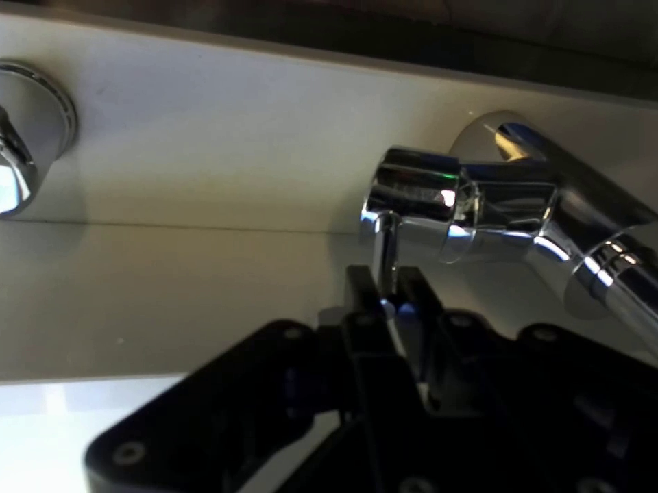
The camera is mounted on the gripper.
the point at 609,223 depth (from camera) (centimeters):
21
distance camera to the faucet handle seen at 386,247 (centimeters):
20
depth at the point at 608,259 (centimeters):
21
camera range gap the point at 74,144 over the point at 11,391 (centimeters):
5
